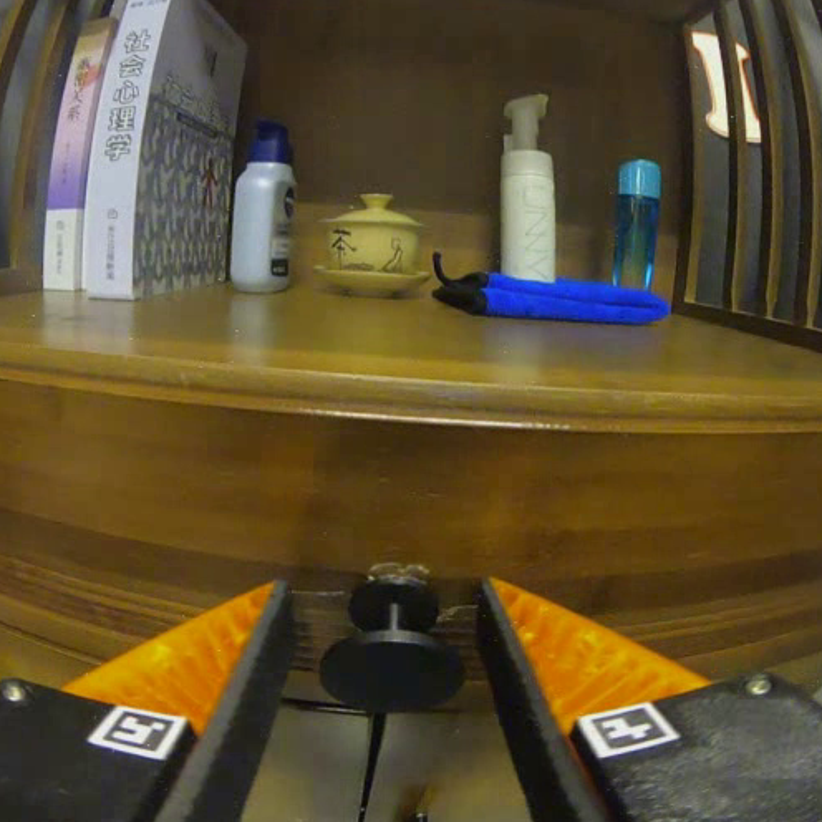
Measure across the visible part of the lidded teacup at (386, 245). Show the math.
True span ≈ 6.7 cm
Opposite edges: (326, 241), (422, 248)
Span in pixels = sqrt((422 - 326)^2 + (248 - 241)^2) = 96 px
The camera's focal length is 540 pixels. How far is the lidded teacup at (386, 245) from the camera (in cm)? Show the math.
Distance = focal length * true span / span in pixels = 540 * 6.7 / 96 = 37.7 cm
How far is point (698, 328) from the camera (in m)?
0.342
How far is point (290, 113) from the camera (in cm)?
45.2
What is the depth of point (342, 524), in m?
0.156
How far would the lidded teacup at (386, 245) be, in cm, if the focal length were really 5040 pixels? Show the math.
Distance = focal length * true span / span in pixels = 5040 * 6.7 / 96 = 351.8 cm
